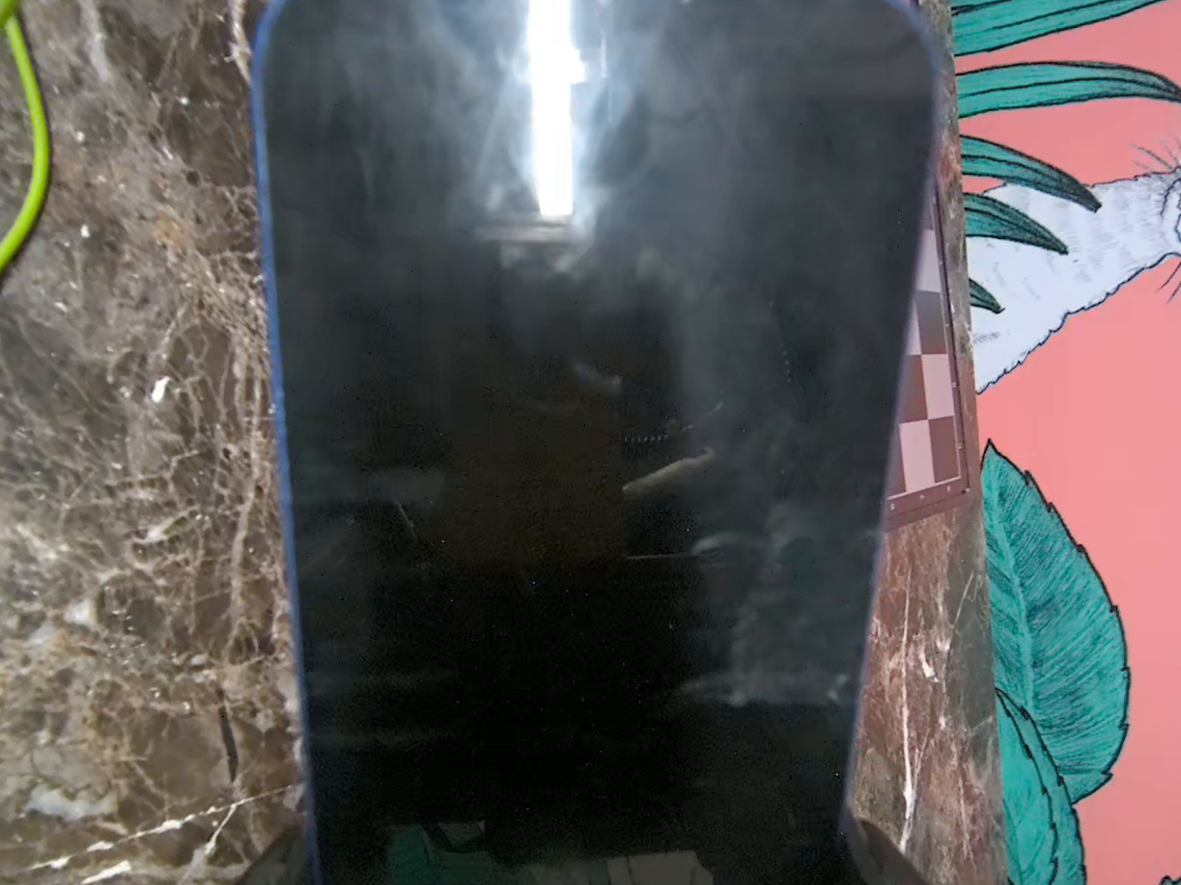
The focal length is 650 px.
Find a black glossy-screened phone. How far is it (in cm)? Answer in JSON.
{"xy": [599, 174], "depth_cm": 6.7}
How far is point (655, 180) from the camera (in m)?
0.07
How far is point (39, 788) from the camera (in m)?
0.14
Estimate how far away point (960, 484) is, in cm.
36.0
